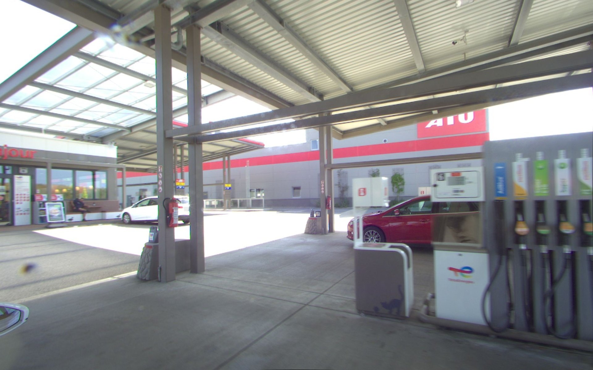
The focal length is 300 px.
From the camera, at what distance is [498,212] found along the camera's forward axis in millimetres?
3073

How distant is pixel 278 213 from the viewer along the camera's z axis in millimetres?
24683

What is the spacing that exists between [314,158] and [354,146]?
465 cm

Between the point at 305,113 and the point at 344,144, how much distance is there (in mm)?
28724

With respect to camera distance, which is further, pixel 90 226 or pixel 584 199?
pixel 90 226

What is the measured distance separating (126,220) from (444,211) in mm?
15619

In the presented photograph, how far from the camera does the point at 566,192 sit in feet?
9.42

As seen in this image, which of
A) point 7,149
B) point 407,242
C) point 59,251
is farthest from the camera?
point 7,149

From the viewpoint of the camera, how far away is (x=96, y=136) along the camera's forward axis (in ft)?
59.9

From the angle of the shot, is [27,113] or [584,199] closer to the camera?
[584,199]

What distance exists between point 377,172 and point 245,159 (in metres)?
16.8

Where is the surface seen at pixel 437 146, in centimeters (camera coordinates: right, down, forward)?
(1284, -387, 2775)

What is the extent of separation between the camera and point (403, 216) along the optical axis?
25.4ft

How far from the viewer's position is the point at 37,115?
14113 mm

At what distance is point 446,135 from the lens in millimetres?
27380

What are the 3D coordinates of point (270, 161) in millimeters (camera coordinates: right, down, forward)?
(-3236, -3339, 36479)

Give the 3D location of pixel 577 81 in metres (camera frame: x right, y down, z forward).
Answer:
(2.97, -1.11, 3.21)

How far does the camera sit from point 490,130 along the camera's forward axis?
2581 centimetres

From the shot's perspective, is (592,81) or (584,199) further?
(592,81)

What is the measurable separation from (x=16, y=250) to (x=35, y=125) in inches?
396

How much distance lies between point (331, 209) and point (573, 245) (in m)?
9.28

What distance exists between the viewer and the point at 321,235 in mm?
11274

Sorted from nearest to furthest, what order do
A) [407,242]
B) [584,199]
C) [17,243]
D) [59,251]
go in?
[584,199]
[407,242]
[59,251]
[17,243]
